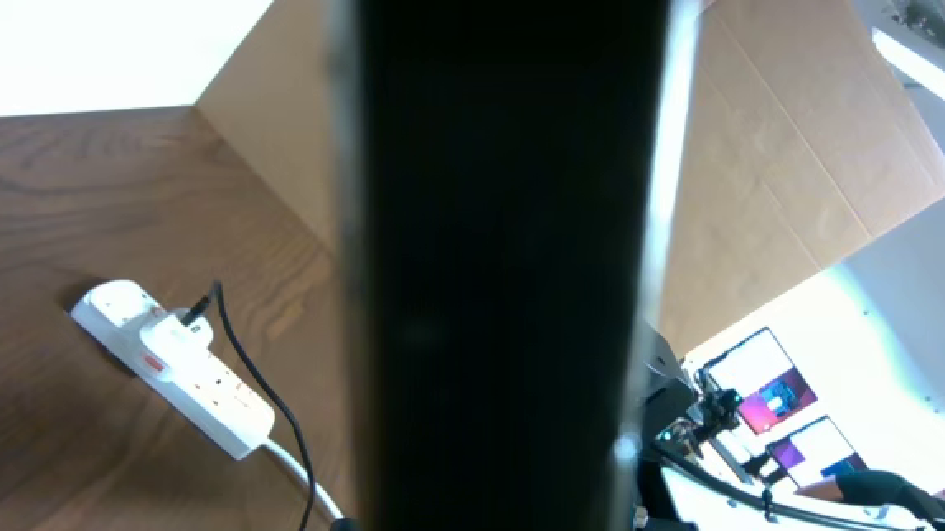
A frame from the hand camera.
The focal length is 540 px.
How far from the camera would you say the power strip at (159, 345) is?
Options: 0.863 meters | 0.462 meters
0.462 meters
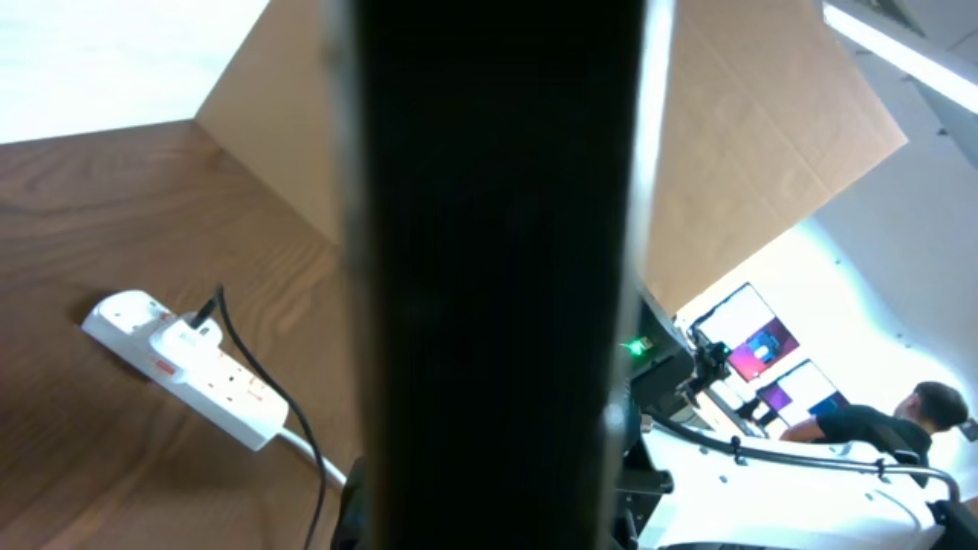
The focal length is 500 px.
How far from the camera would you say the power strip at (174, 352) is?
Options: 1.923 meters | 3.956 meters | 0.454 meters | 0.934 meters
0.454 meters
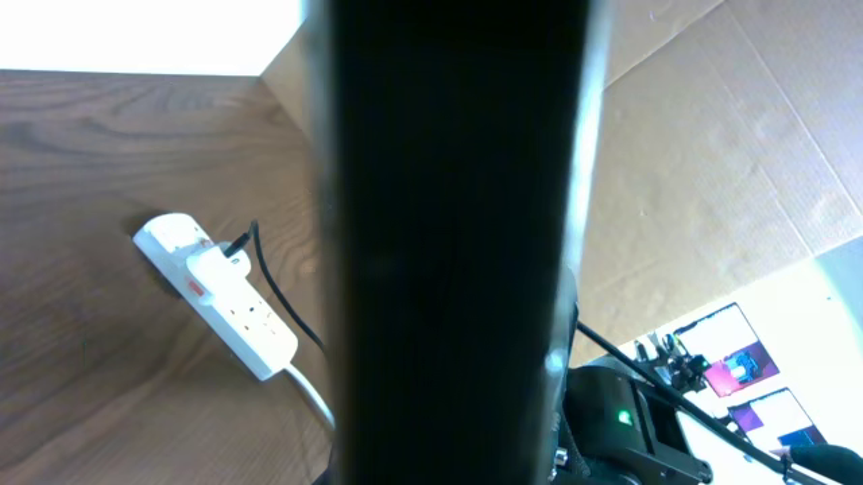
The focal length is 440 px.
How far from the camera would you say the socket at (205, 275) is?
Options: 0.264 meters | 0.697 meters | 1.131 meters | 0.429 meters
0.429 meters
